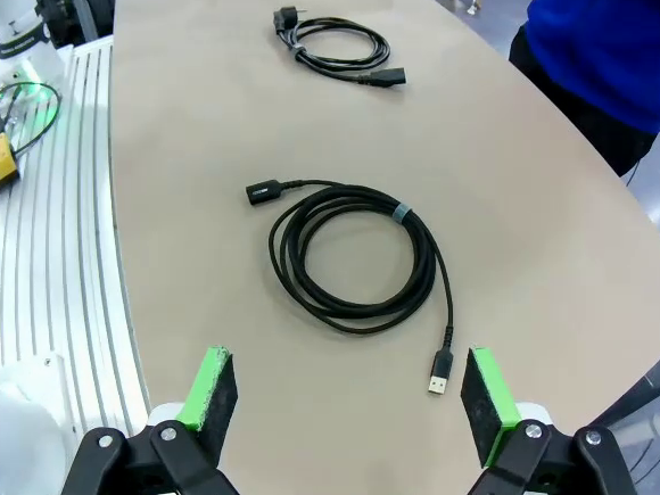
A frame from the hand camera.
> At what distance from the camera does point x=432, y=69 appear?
Along the camera's viewing axis, point x=432, y=69 is 54.5 centimeters out.
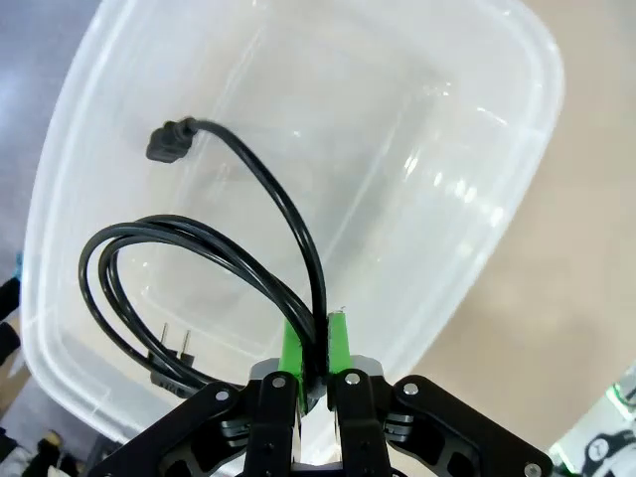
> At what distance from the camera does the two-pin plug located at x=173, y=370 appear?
Along the camera's viewing axis, the two-pin plug located at x=173, y=370 is 15.0 centimeters out.
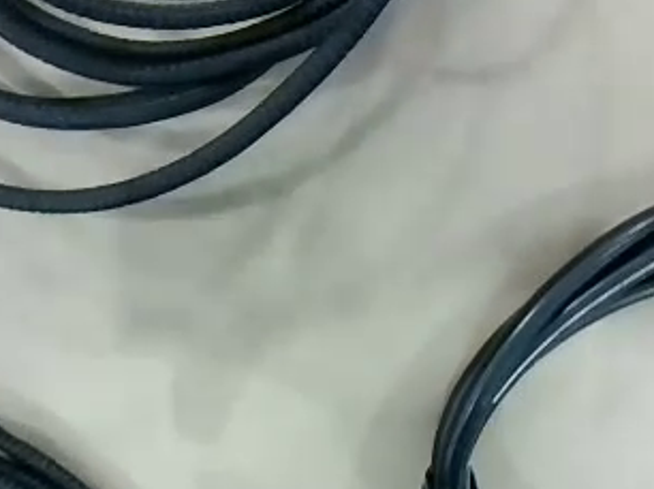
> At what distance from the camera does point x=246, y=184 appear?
Along the camera's viewing axis, point x=246, y=184 is 15.8 centimeters out.
